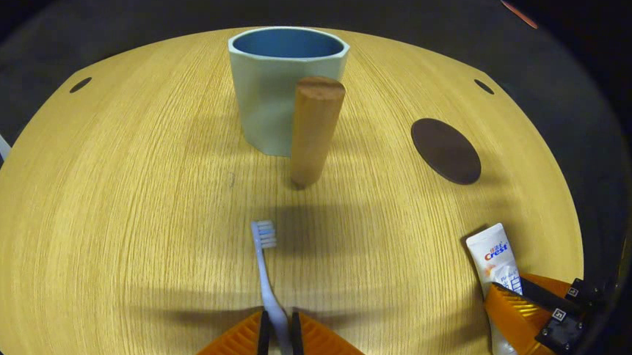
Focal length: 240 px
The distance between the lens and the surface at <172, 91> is 10 in.
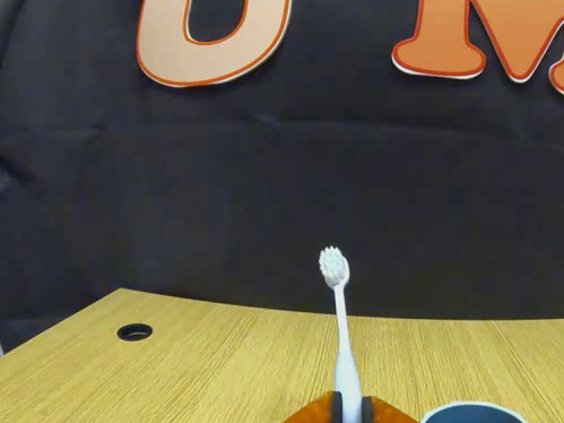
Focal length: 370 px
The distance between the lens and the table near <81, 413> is 12 in.
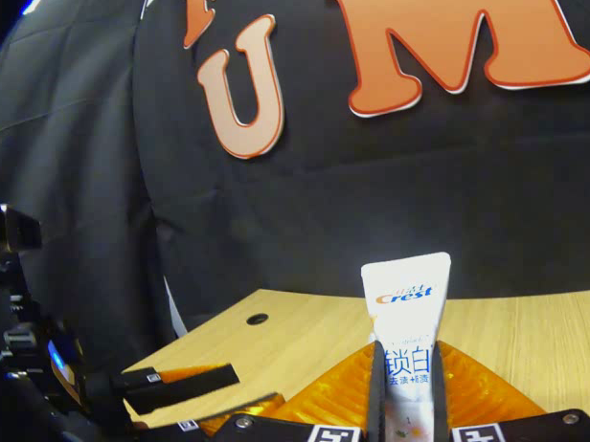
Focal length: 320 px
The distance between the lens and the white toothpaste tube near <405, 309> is 5 in.
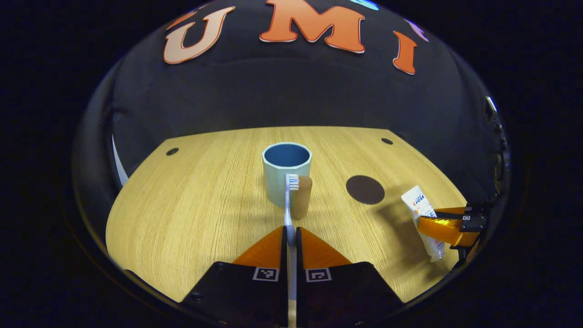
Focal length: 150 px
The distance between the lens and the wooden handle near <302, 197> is 9 in.
